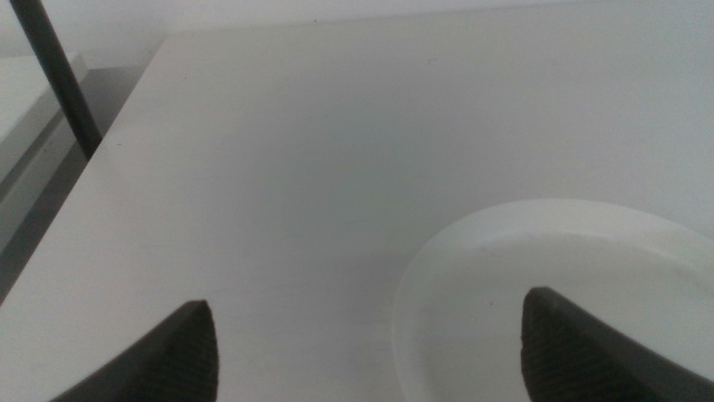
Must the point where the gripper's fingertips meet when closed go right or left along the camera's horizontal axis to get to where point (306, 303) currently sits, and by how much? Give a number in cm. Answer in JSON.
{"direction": "left", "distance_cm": 3.2}

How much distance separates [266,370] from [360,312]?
0.186 ft

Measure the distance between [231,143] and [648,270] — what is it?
11.89 inches

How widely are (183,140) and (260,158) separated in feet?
0.242

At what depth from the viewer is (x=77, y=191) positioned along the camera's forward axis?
37.1 centimetres

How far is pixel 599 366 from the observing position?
0.085 m

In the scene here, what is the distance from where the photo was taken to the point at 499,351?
0.246m

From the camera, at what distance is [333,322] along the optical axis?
0.267 meters

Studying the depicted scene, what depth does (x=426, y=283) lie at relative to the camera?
0.278 metres

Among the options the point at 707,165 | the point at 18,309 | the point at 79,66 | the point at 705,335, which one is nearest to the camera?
the point at 705,335

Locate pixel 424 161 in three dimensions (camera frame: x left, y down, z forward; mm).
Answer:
(-50, -29, 372)

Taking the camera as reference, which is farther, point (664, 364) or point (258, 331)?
point (258, 331)

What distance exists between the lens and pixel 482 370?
239 mm

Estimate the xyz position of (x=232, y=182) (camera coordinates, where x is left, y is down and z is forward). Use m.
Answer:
(0.090, -0.014, 0.367)

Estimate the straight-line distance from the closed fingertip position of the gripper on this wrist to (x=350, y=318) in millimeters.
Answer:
152

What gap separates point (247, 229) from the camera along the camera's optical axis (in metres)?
0.328

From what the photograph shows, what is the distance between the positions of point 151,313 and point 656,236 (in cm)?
28.4

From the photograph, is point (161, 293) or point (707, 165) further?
point (707, 165)

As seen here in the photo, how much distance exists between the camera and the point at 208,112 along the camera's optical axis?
0.446 meters

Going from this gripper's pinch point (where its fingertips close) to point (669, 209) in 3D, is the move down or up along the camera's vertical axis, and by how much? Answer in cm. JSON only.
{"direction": "up", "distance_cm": 2.6}

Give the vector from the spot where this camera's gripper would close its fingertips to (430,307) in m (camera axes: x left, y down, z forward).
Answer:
(-0.035, 0.025, 0.148)

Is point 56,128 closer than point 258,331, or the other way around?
point 258,331

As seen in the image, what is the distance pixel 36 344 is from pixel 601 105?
0.425m

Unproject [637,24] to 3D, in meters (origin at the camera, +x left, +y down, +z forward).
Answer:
(-0.295, -0.186, 0.532)

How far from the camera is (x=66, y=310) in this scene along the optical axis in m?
0.285

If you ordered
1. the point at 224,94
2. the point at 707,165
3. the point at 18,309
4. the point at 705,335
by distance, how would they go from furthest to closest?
the point at 224,94 > the point at 707,165 > the point at 18,309 > the point at 705,335

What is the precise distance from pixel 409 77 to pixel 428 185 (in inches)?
6.38
